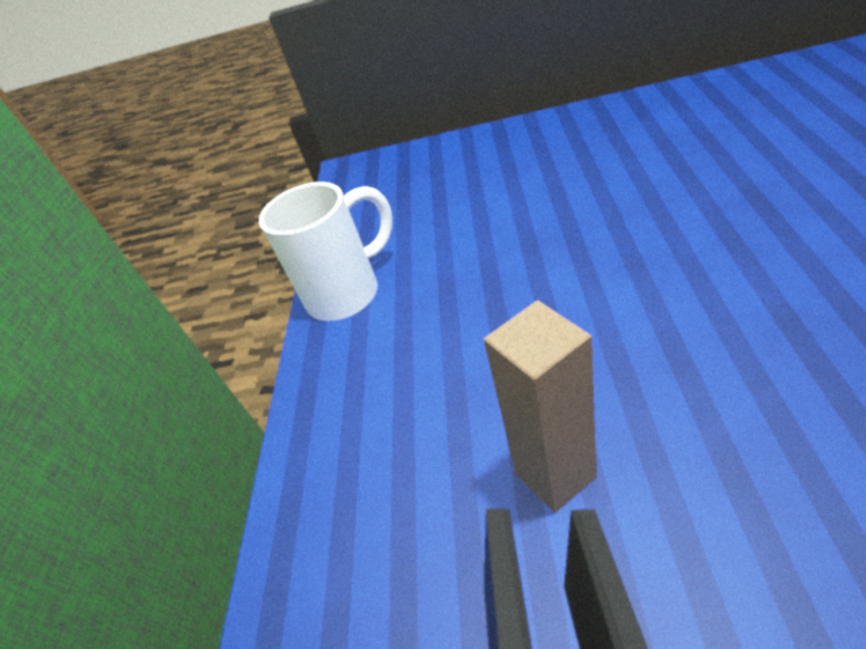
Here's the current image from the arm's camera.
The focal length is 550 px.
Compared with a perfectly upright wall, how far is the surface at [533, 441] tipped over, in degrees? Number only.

0

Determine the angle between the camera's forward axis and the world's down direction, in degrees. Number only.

46

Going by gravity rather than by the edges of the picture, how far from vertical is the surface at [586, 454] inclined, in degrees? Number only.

0

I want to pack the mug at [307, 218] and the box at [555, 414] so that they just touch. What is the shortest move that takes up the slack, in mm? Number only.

200

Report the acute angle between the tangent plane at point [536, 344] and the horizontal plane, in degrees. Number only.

0

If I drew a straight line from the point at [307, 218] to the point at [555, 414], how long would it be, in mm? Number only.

295

